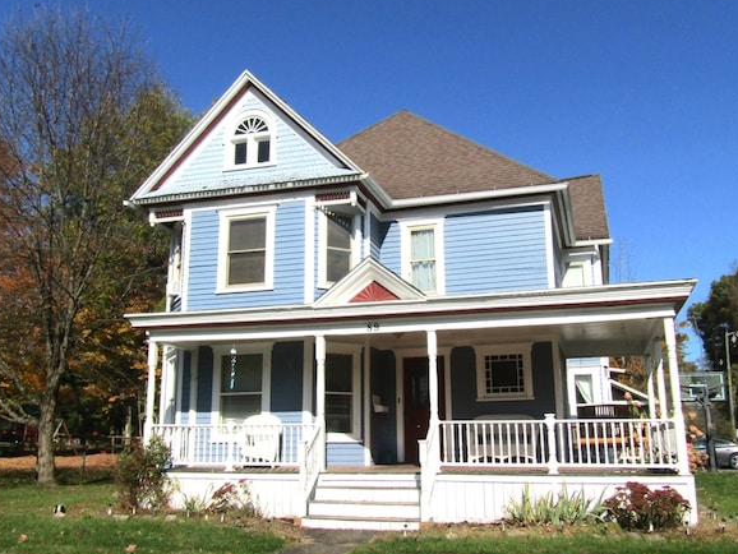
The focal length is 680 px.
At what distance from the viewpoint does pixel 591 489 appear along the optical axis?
397 inches

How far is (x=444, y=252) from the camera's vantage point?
49.2 ft

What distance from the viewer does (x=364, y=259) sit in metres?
13.3

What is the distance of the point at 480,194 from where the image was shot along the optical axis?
47.8ft

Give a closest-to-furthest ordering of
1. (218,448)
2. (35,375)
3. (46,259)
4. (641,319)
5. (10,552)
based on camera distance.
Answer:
(10,552) → (641,319) → (218,448) → (46,259) → (35,375)

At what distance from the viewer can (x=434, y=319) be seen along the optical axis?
38.0ft

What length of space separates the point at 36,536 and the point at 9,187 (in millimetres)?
11935

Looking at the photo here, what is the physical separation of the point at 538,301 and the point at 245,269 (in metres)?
6.44

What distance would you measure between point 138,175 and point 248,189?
26.8 feet

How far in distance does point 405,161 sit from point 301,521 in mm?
9558

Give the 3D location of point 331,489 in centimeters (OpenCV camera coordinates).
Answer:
(-63, 356, 1127)

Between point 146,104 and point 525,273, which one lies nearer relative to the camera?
point 525,273

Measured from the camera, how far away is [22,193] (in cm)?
1823

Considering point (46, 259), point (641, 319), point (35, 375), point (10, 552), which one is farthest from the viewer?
point (35, 375)

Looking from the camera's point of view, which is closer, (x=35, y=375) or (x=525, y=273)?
(x=525, y=273)

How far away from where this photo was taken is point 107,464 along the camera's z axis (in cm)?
2630

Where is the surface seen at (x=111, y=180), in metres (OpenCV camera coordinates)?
(-7.45, -2.79, 19.69)

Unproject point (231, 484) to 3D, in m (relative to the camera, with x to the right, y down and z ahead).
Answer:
(-2.33, 3.52, 11.45)

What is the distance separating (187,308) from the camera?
1452cm

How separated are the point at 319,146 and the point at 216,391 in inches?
221

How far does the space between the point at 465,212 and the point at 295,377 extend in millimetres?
5170

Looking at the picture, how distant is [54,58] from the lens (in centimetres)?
1853

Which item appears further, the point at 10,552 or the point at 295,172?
the point at 295,172
